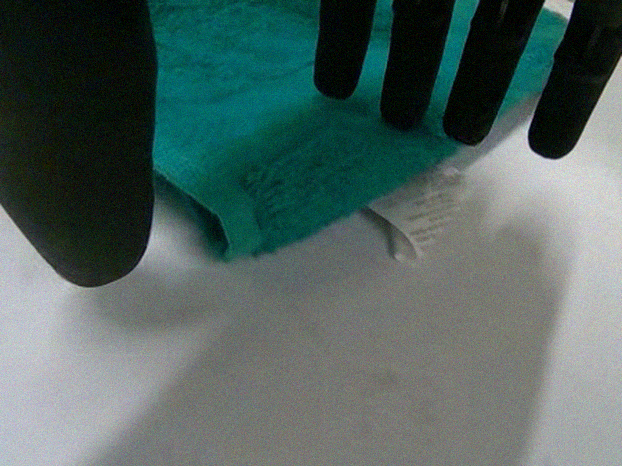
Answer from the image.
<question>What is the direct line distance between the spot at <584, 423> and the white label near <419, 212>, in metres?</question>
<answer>0.076 m</answer>
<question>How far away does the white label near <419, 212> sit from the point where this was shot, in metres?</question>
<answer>0.170 m</answer>
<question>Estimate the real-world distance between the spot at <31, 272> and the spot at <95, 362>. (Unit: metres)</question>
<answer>0.029 m</answer>
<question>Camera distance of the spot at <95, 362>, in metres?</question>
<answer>0.108 m</answer>
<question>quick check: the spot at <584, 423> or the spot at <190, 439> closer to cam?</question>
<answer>the spot at <190, 439></answer>
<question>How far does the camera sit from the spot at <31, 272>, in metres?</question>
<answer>0.122 m</answer>
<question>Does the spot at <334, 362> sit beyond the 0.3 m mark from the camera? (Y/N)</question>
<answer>N</answer>
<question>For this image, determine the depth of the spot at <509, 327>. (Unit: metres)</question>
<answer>0.141 m</answer>
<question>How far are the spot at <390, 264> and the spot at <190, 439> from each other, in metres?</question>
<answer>0.072 m</answer>
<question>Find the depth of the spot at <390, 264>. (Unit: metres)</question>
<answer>0.150 m</answer>
